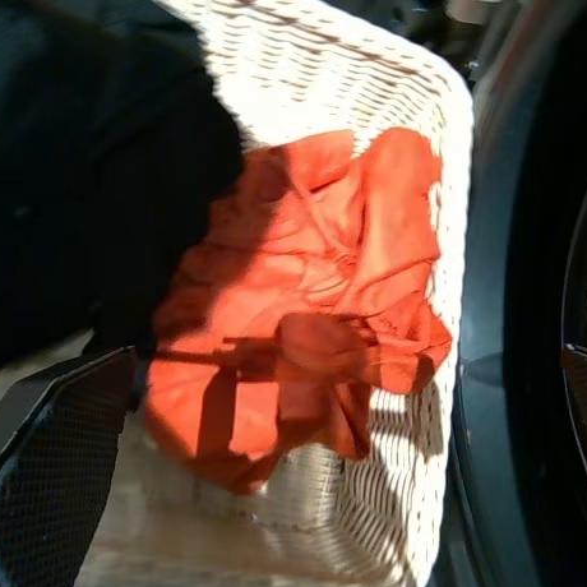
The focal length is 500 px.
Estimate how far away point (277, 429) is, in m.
0.262
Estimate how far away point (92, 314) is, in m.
0.250
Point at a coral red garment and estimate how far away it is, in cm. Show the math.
Pixel: (296, 312)
Opposite edges: (285, 146), (303, 444)
Size in the image = √((303 − 285)² + (444 − 146)²) = 299 px
Real size ≈ 16.7 cm
Distance from the camera = focal length × real size ÷ size in the image = 500 × 16.7 ÷ 299 = 27.9 cm
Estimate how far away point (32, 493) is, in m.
0.074
